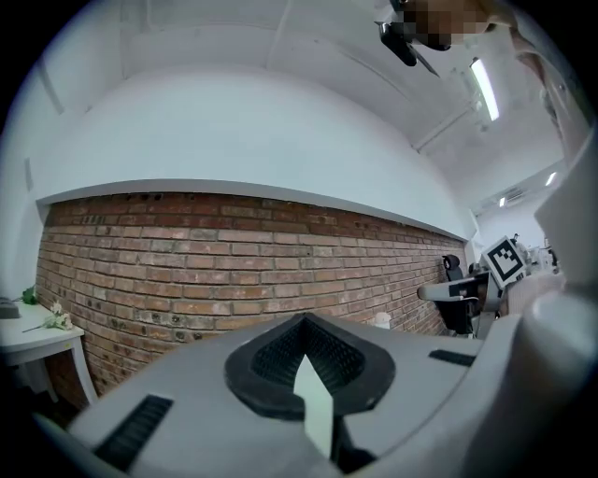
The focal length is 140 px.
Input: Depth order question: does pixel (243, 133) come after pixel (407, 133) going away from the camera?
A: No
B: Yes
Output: A
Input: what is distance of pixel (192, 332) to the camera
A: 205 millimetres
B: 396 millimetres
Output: B
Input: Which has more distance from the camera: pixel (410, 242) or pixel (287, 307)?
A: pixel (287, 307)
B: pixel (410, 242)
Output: B
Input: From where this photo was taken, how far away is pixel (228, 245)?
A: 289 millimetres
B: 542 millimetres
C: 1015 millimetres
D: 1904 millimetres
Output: B
